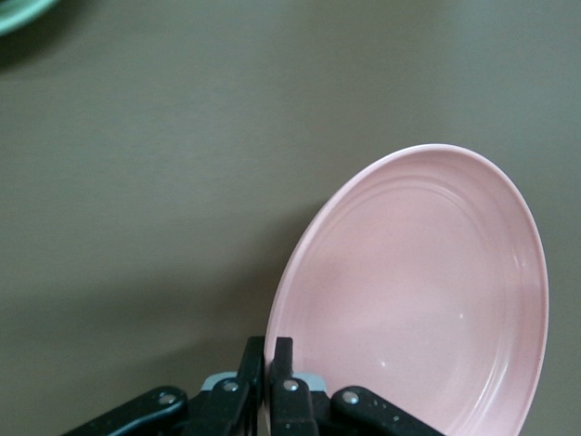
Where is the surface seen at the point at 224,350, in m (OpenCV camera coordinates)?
(-0.043, 0.085, 0.230)

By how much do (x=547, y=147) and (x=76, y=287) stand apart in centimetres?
37.6

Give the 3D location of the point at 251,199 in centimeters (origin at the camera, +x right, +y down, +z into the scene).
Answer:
(-2.6, -1.2, 23.6)

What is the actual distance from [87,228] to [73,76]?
8.8cm

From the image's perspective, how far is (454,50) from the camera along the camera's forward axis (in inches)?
11.14

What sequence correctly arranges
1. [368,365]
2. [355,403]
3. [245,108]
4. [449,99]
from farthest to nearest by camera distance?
[449,99] > [245,108] > [368,365] > [355,403]

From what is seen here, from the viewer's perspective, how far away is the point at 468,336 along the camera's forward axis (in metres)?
0.201

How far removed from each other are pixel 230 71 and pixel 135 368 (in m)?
0.195

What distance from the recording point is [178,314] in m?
0.223

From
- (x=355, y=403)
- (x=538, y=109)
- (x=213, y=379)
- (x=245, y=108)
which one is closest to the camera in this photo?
(x=355, y=403)

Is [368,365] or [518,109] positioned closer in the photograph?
[368,365]

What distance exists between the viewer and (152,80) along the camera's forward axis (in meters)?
0.220

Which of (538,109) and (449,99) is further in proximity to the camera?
(538,109)

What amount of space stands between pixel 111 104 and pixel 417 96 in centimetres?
21.2

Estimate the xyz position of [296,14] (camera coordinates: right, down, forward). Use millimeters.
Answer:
(4, -139, 246)

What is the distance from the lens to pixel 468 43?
287mm

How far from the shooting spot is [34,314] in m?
0.201

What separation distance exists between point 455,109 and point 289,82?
0.448ft

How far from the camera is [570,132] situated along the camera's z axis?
1.043 feet

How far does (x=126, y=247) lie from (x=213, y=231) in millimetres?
52

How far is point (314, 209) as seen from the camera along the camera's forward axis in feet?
0.816

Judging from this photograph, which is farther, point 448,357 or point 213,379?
point 448,357

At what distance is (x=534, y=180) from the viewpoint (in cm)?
30.6
